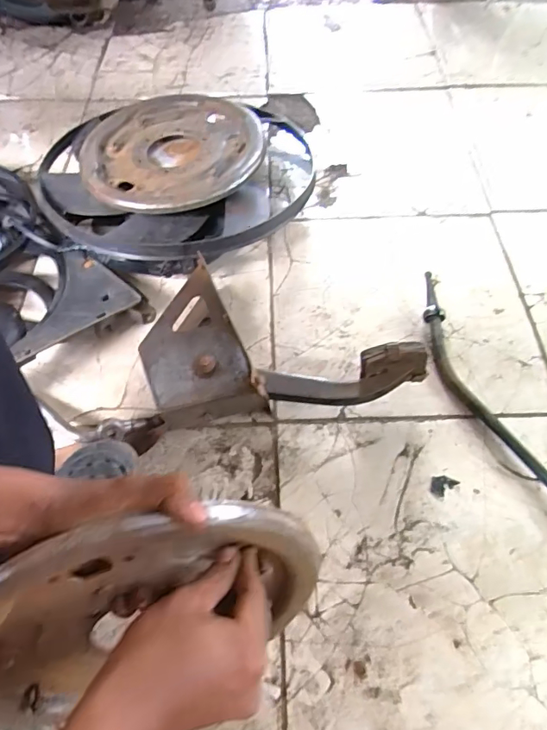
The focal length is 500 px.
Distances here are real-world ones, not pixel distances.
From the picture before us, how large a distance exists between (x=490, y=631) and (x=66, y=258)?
759mm

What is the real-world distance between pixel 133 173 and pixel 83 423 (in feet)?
1.294

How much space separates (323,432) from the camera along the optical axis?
2.176 ft

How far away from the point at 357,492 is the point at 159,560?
31.4 centimetres

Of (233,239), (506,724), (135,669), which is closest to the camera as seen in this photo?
(135,669)

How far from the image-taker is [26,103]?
41.37 inches

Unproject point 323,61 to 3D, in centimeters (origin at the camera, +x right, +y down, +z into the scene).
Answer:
(10.8, -64.7, 105.7)

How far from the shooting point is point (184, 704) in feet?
0.931

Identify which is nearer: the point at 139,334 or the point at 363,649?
the point at 363,649

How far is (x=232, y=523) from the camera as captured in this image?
349 millimetres

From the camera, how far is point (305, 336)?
2.424 feet

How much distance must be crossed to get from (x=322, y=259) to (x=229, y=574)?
1.851 feet

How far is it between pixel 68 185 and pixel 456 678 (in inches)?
33.24

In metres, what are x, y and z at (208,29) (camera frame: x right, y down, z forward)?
(-0.151, -0.777, 1.148)

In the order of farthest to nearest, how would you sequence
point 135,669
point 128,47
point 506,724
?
point 128,47 > point 506,724 > point 135,669

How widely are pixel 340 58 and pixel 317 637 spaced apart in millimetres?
1090

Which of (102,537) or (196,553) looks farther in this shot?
(196,553)

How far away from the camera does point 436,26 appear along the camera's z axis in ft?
3.519

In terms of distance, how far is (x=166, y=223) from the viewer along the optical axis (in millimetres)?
739

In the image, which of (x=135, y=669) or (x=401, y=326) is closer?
(x=135, y=669)

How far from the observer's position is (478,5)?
3.587 ft

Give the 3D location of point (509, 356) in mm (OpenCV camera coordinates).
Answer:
(333, -12, 698)

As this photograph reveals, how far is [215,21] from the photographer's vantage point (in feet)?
3.834
